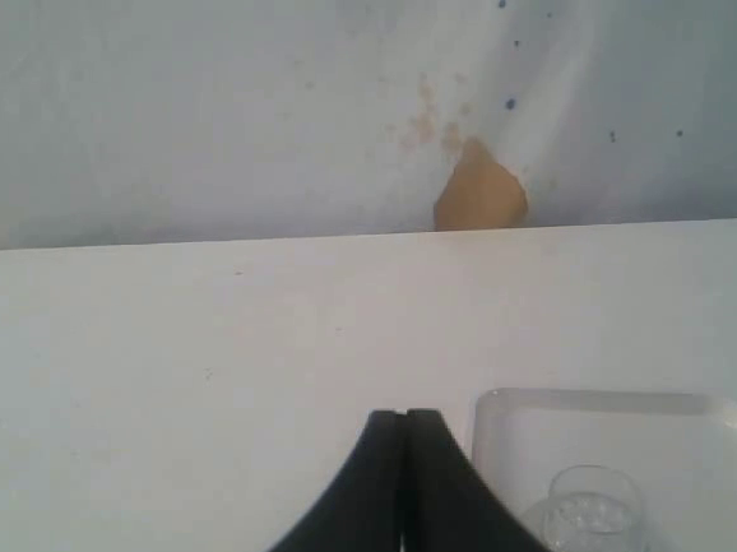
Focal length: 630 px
The end effector points straight at the white tray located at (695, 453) after shifting 7.1 in right and 6.4 in down.
The white tray lies ahead of the gripper tips, along the gripper axis, by 8.7 in.
